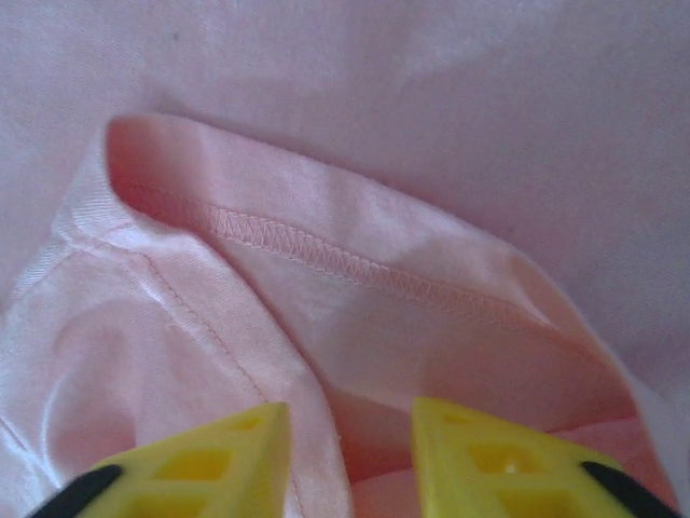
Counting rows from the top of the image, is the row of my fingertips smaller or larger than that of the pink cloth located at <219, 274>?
Larger.
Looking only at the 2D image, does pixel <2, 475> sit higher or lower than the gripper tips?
Lower.
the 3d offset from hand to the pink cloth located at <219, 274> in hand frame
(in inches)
Left 1.2 inches, up 1.0 inches and forward 0.8 inches.
